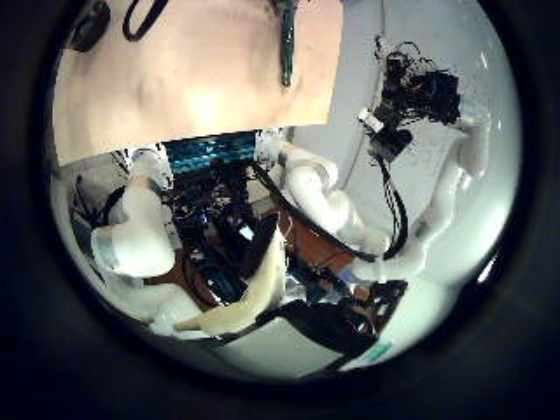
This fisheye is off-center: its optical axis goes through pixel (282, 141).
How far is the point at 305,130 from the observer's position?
1452mm

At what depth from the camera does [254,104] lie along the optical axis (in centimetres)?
42.2

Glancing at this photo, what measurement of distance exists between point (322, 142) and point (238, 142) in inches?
39.80

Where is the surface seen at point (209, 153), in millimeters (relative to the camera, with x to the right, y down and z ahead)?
(-252, 39, 423)

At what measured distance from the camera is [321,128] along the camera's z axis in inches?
51.39

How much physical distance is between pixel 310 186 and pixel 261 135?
0.973 feet

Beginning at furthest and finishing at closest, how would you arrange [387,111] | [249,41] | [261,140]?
[261,140] > [249,41] > [387,111]

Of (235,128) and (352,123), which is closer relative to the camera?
(235,128)

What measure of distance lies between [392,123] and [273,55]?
0.40 m

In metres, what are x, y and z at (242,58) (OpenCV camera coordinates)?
(-0.114, -0.241, 0.334)

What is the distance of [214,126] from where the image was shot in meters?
0.36

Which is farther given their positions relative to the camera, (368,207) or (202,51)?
(368,207)

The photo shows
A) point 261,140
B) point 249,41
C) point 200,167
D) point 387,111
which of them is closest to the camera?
point 387,111

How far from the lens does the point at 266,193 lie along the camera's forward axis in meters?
1.83

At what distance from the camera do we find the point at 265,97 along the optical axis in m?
0.44

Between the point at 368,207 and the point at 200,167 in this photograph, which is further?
the point at 368,207

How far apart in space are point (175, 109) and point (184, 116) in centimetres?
3.0

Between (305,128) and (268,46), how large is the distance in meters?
1.13

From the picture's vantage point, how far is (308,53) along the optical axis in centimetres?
49.3

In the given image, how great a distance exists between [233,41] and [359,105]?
106.3 centimetres

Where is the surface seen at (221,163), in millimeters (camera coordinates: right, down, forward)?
(-226, 81, 466)

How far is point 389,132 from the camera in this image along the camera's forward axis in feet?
0.78

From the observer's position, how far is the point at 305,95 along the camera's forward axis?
576mm
